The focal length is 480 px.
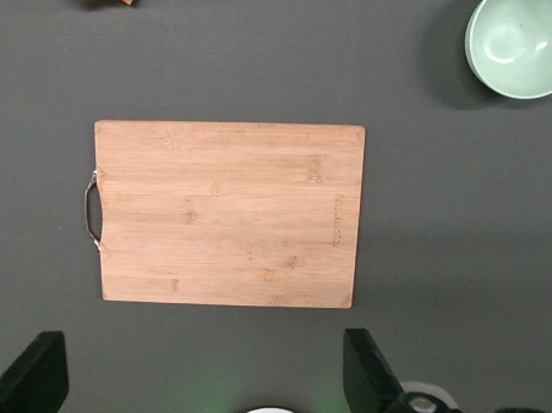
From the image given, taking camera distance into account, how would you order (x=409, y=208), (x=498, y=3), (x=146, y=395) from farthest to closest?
(x=146, y=395) > (x=409, y=208) > (x=498, y=3)

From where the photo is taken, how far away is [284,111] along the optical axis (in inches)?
22.92

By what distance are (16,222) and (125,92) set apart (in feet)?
0.754

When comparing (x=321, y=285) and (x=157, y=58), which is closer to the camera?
(x=157, y=58)

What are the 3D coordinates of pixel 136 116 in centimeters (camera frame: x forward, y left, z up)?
(57.4, 17.4, 11.2)

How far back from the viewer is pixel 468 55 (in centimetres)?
54.1

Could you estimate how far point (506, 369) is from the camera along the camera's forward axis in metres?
0.691

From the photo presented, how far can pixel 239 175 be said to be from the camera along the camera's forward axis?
23.16 inches

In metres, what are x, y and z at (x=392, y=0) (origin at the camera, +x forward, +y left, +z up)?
(0.555, -0.136, 0.242)

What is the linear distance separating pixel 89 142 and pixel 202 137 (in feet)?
0.475

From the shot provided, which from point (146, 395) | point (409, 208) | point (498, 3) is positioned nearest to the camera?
point (498, 3)

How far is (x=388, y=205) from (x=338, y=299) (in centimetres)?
14.0

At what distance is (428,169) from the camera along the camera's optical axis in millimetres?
610

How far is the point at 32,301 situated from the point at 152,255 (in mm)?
186

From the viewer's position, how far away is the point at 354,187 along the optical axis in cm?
59.9

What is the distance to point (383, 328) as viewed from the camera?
26.21 inches

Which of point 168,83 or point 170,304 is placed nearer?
point 168,83

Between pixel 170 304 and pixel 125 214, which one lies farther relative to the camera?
pixel 170 304

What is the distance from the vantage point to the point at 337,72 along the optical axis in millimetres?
573

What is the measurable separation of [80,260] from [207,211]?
188 millimetres

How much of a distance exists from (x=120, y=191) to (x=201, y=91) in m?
0.163

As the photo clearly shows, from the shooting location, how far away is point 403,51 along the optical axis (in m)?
0.571

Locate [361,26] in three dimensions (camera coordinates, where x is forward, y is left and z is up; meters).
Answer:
(0.561, -0.101, 0.214)
